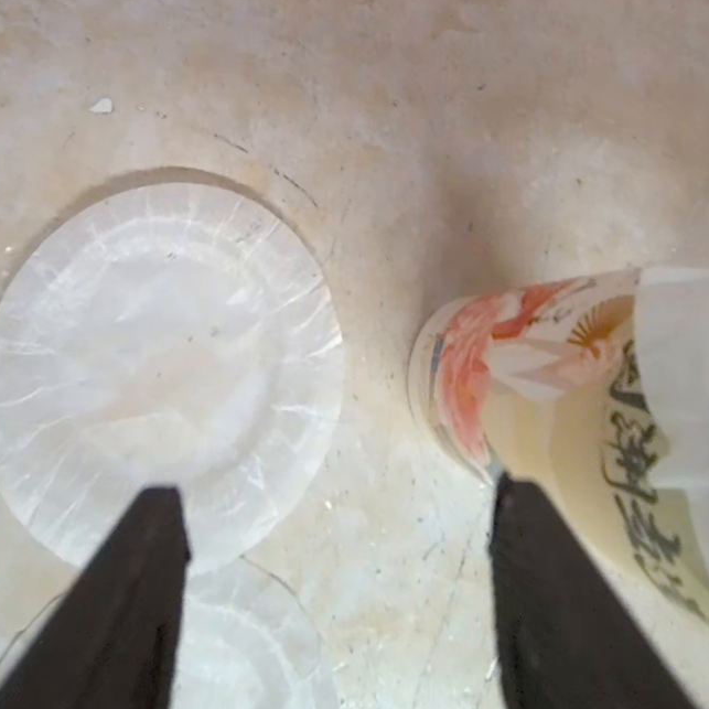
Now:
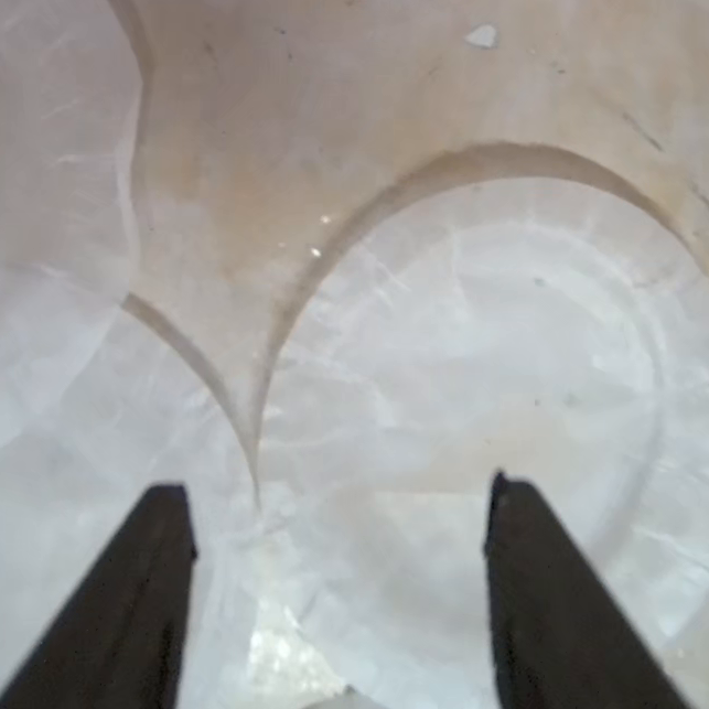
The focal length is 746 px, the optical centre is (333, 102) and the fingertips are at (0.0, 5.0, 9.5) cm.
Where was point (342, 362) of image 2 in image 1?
[35, 342]
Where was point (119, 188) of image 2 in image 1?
out of view
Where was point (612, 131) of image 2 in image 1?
[209, 147]
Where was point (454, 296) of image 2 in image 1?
[110, 278]
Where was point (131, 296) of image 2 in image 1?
out of view
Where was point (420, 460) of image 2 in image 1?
[109, 398]
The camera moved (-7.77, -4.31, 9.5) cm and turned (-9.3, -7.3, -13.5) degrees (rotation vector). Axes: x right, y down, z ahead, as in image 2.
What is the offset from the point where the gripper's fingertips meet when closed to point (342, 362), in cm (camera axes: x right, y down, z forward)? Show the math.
In image 1: (35, 342)
Lens distortion: small
Without the rotation = (35, 342) rotated by (9.3, 7.3, 13.5) degrees = (117, 149)
Disparity in x = 117 - 342 = -225 px
Pixels from centre = 117 - 333 = -216 px
Depth = (focal length * move right - pixels from centre * move ahead) / disparity = (746 * (-7.77) - (-216) * 9.5) / (-225) = (-5796.42 - (-2052)) / (-225) = -3744.42 / (-225) = 16.6 cm
Right of the camera: about 0.2 cm
Down from the camera: about 5.5 cm
From the fingertips = (right, down, depth) - fingertips = (0.2, 5.5, 16.6) - (0.0, 5.0, 9.5) = (0.2, 0.5, 7.1) cm
Would the fingertips close on that exact spot? no
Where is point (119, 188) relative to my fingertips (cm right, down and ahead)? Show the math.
In image 1: out of view, so can't triangulate
Depth by eye: about 15.5 cm
Right of the camera = (x - centre x) * depth / focal length = (119 - 333) * 15.5 / 746 = -4.4 cm
Down from the camera = (y - centre y) * depth / focal length = (188 - 102) * 15.5 / 746 = 1.8 cm
From the fingertips = (right, down, depth) - fingertips = (-4.4, 1.8, 15.5) - (0.0, 5.0, 9.5) = (-4.4, -3.2, 6.0) cm
Would the fingertips close on that exact spot? no
